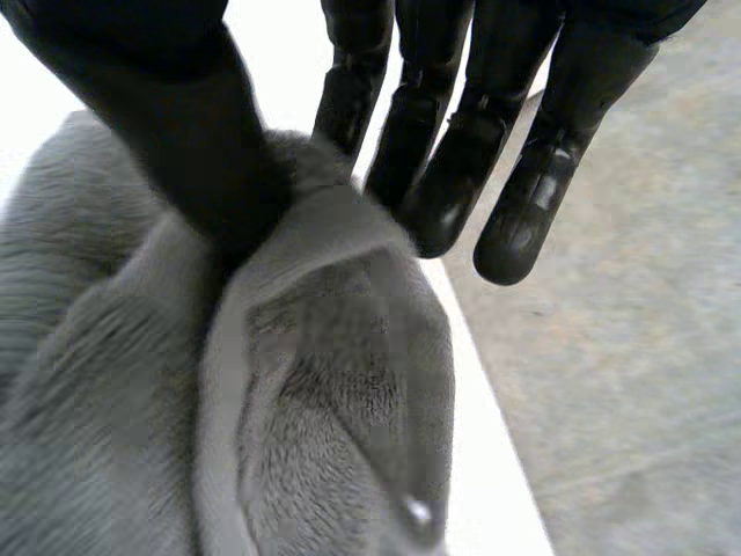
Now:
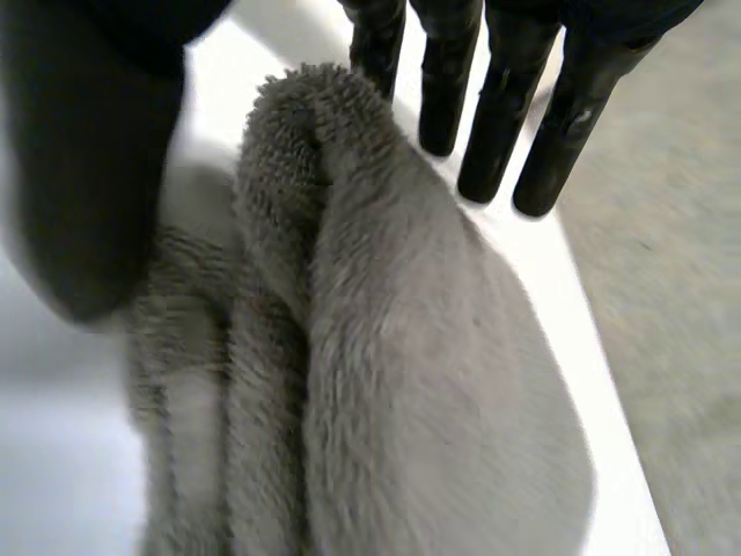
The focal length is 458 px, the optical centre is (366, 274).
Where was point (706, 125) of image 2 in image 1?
[578, 193]
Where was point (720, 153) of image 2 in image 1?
[594, 219]
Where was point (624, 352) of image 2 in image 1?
[528, 431]
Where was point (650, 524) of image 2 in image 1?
out of view
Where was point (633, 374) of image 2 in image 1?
[540, 455]
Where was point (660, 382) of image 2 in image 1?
[567, 463]
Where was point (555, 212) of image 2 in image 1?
[446, 281]
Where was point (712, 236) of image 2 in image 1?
[597, 301]
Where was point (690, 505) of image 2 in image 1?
out of view
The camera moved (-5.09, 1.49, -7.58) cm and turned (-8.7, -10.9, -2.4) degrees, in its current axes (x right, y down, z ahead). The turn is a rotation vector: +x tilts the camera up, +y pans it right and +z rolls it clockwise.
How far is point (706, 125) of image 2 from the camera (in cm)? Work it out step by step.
In image 1: (578, 193)
Lens distortion: small
Corrected for the turn = (578, 193) rotated by (8.7, 10.9, 2.4) degrees = (713, 116)
Disparity in y = 116 − 125 = -9 px, too small to triangulate
Depth by eye ≈ 65.4 cm
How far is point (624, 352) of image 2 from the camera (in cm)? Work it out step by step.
In image 1: (528, 431)
Lens distortion: small
Corrected for the turn = (528, 431) rotated by (8.7, 10.9, 2.4) degrees = (619, 375)
Disparity in y = 375 − 352 = 23 px
Pixels from centre = 375 − 274 = 101 px
Depth = (focal length × move down − pixels from centre × move ahead) ÷ disparity = (458 × 1.49 − 101 × (-7.58)) ÷ 23 = (682.42 − (-765.58)) ÷ 23 = 1448 ÷ 23 = 63.0 cm
